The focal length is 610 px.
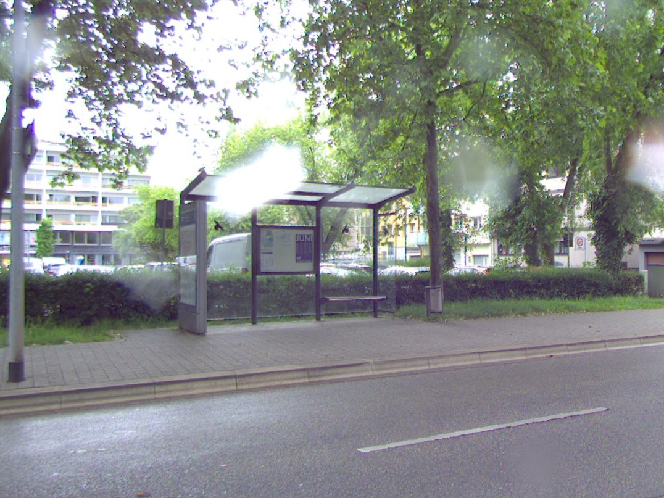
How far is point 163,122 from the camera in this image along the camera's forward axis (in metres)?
12.1

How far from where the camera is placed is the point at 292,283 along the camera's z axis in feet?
53.5

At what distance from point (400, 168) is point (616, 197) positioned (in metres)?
8.51

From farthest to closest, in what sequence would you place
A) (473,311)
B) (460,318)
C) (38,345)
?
(473,311), (460,318), (38,345)

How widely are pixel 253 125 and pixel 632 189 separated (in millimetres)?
26551

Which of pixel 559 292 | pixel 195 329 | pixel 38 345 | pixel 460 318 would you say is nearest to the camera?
pixel 38 345

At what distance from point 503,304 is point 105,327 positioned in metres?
9.01

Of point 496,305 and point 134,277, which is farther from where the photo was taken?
point 496,305

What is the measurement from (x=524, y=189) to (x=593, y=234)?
161 inches

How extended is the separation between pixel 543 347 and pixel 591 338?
4.05 ft

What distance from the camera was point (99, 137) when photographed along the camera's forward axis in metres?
16.5

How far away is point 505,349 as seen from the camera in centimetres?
988

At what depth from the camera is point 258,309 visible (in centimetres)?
1502

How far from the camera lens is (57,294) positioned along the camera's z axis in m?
12.9

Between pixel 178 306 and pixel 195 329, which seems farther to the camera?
pixel 178 306

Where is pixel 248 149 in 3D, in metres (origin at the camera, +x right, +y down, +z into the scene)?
(-5.58, -6.53, 41.63)

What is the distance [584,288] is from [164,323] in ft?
46.6

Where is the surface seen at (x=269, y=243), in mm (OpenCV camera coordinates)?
(-1323, -113, 13208)

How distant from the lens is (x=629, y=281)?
21.3 metres

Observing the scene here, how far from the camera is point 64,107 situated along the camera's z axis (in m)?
15.6

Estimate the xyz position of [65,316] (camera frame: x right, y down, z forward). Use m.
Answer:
(-5.49, 1.33, 12.97)

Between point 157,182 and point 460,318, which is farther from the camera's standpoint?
point 157,182

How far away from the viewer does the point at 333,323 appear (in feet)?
39.4
